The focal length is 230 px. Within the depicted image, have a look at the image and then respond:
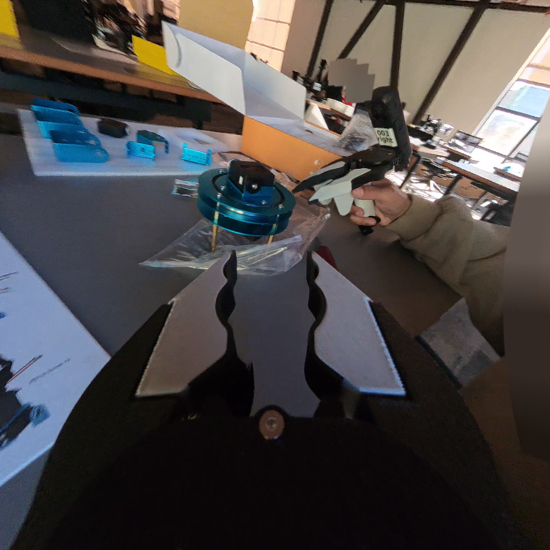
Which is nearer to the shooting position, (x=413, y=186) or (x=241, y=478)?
(x=241, y=478)

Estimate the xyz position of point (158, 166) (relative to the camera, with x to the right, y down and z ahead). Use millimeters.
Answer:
(-214, -200, 426)

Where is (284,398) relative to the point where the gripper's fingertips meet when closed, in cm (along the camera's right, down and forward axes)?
(0.8, 11.5, 3.6)

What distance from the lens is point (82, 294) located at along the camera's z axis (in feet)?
0.68

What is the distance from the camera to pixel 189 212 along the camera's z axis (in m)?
0.35

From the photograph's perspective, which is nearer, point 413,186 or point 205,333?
point 205,333

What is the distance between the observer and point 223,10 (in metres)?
1.02

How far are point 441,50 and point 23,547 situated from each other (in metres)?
7.38

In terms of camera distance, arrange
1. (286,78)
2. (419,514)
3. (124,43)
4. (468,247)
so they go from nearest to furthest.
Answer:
(419,514)
(468,247)
(286,78)
(124,43)

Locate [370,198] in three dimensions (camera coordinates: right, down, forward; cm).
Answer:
(15.5, -12.4, 37.4)

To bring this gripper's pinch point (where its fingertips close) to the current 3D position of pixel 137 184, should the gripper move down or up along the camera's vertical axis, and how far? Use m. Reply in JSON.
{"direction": "up", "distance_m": 0.131}

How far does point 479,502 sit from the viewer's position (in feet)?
0.14

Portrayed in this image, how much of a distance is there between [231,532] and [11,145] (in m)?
0.57

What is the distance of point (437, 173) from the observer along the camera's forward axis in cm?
364.7

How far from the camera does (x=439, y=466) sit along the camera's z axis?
0.05 metres

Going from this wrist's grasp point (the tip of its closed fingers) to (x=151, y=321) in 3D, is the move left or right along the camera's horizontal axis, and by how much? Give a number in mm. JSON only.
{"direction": "left", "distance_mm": 45}

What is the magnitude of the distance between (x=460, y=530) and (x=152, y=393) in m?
0.07

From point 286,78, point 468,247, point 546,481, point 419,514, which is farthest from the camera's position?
point 286,78

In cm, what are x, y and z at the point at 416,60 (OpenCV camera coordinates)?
(306.3, -462.7, 497.9)

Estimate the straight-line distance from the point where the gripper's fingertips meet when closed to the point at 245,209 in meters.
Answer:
0.11

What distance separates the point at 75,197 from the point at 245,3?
1344mm

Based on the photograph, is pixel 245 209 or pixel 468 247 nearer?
pixel 245 209

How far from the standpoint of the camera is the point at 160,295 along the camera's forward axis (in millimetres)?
229

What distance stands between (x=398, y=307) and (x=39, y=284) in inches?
15.48

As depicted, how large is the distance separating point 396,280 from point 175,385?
37.2 cm

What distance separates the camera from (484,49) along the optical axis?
14.180 feet

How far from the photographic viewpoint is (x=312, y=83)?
4753 mm
